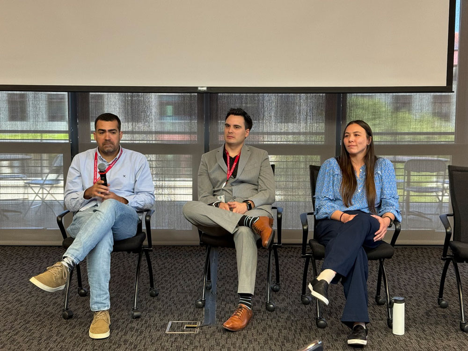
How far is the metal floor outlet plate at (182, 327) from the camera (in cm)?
282.6
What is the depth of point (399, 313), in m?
2.727
